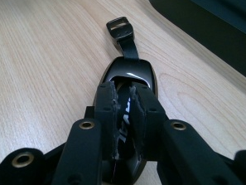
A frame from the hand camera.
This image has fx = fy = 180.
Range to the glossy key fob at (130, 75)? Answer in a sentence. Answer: The glossy key fob at (130, 75) has a depth from the camera of 11.4 cm.
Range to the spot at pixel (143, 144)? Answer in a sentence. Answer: The spot at pixel (143, 144) has a depth from the camera of 7.6 cm.
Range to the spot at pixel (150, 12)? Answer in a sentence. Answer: The spot at pixel (150, 12) has a depth from the camera of 19.7 cm.
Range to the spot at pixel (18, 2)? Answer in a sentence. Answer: The spot at pixel (18, 2) has a depth from the camera of 20.0 cm.
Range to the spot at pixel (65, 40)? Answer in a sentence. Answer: The spot at pixel (65, 40) has a depth from the camera of 16.7 cm.
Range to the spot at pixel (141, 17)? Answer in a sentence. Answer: The spot at pixel (141, 17) has a depth from the camera of 19.2 cm.
